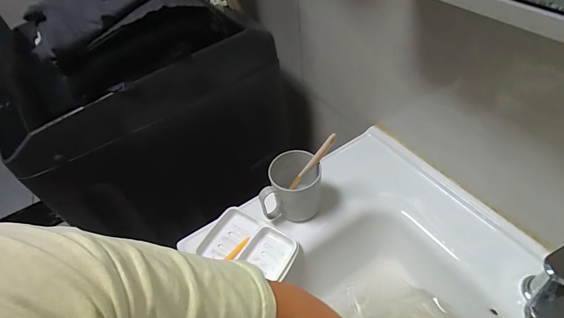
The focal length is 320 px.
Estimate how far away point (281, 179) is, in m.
0.521
